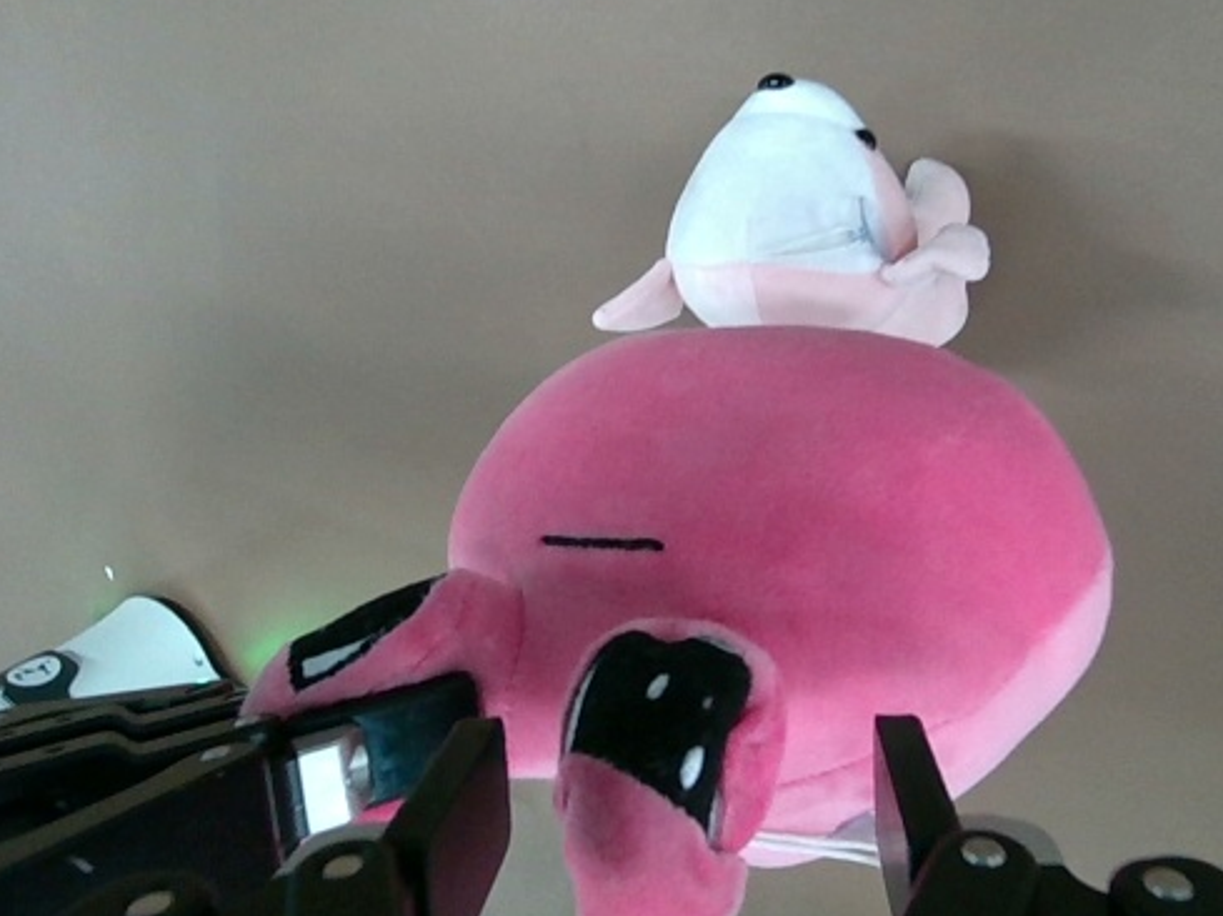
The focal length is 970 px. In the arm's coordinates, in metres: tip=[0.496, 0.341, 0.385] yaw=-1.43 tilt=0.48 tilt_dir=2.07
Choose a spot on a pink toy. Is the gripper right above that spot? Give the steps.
Pink toy: at (736, 544)
Where the gripper would land: (687, 756)
Gap right in the picture ≈ -0.009 m (measured parallel to the ground, though from here the point appears right of the landing spot)
Gap up in the picture ≈ 0.021 m
Picture right, in the arm's axes = (cos(yaw), sin(yaw)) = (cos(-1.43), sin(-1.43)) = (0.140, -0.990)
Picture up, in the arm's axes = (-sin(yaw), cos(yaw)) = (0.990, 0.140)
Move = gap right · picture right + gap up · picture up = -0.009 · (0.140, -0.990) + 0.021 · (0.990, 0.140) = (0.020, 0.012) m
New position = tip + move = (0.496, 0.341) + (0.020, 0.012) = (0.516, 0.353) m
Length of the move = √(0.020² + 0.012²) = 0.023 m
Lined up (within 0.02 m)? 0.023 ≥ 0.02, so no
